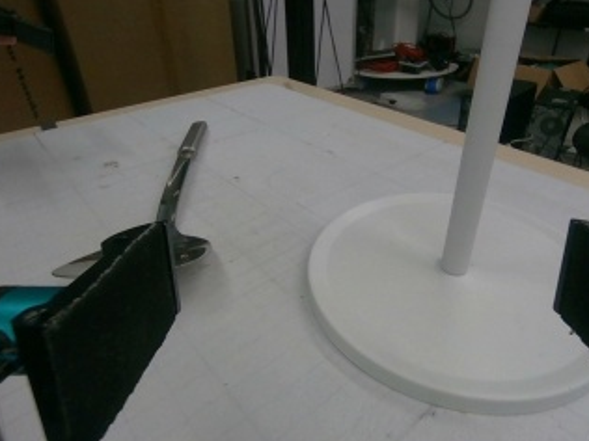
Please report the distance between the lens and the spatula @ (x=170, y=198). I need it in mm.
391 millimeters.
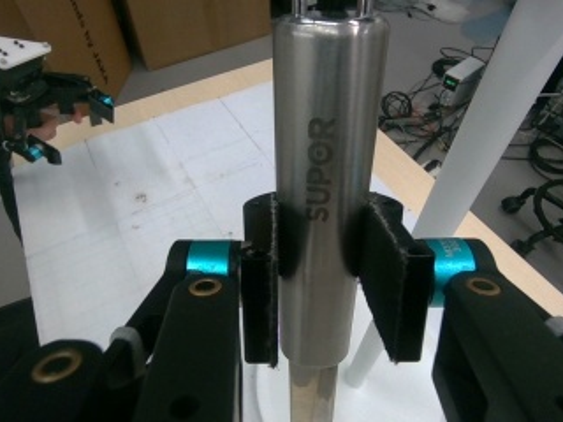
Please report the distance between the lens and the surface at (x=80, y=21). I need it in mm.
1473 millimeters.
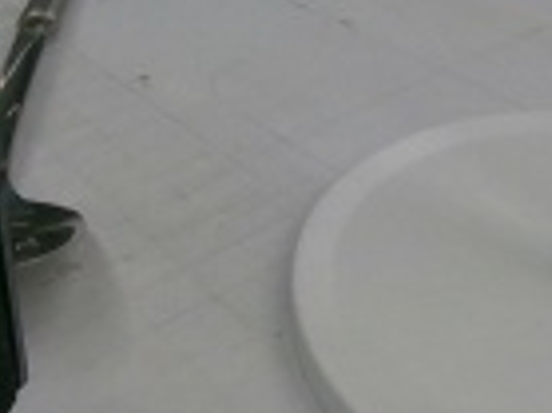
Please report the distance between the lens and the surface at (x=323, y=105). I need it in mm.
399 millimeters.
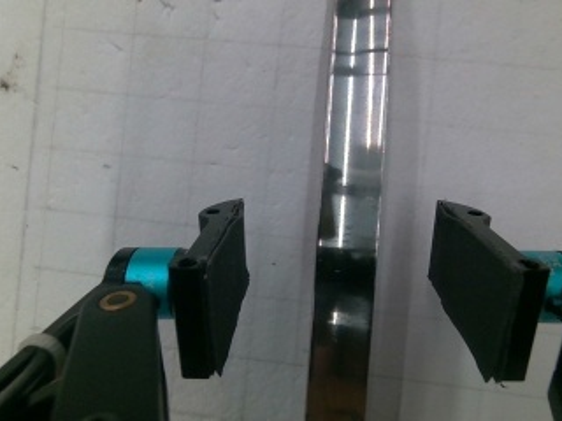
Please report the distance between the lens and the shiny metal handle @ (x=352, y=176). I need it in mm.
88 millimeters.
